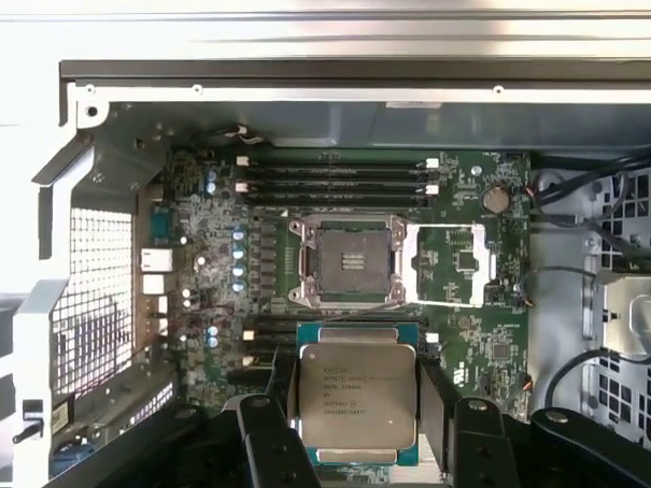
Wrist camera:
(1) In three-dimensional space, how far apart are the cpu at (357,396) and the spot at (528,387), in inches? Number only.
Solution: 9.2
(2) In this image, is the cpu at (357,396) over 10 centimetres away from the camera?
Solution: Yes
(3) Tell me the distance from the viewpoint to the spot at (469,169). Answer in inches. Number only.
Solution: 13.6
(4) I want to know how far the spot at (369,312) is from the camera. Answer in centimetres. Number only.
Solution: 34.6
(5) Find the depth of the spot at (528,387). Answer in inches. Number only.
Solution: 13.0
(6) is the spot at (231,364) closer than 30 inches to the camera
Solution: Yes
